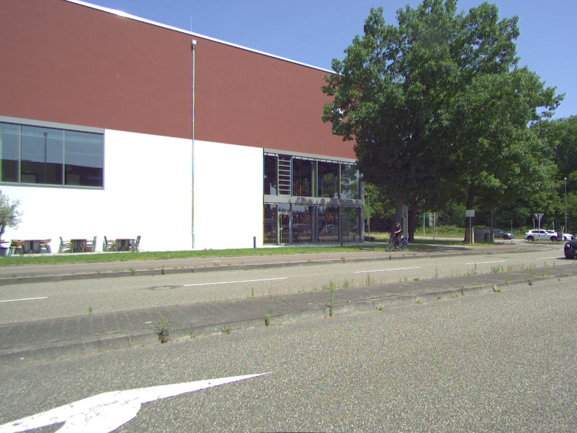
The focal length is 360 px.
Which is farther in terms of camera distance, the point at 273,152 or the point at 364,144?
the point at 273,152

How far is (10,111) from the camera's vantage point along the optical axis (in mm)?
19872

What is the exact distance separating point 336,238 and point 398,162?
1004cm

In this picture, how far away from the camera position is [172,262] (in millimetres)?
13504

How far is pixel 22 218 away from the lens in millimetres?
20033

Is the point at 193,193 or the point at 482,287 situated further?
the point at 193,193

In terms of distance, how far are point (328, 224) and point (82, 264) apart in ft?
151

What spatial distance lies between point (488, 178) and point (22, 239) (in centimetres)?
3457

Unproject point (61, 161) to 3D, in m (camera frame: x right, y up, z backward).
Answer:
(-13.20, 3.05, -21.04)

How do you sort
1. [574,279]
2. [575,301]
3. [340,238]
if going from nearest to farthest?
[575,301], [574,279], [340,238]

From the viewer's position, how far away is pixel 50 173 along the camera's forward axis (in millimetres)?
32554

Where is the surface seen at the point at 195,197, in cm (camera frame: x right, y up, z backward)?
(-644, 122, -2475)

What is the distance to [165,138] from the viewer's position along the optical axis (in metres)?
23.9

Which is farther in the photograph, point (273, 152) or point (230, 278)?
point (273, 152)

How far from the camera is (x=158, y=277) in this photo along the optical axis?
10.5 meters

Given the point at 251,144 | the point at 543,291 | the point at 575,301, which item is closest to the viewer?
the point at 575,301

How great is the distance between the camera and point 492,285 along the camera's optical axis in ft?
25.0

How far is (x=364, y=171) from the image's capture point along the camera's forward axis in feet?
82.8

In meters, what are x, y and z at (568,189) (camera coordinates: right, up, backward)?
(58.10, 5.36, -72.13)

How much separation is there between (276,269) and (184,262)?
378 centimetres

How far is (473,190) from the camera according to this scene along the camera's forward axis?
40.2m

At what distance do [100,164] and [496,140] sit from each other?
2461 cm

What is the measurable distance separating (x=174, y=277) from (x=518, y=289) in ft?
29.3
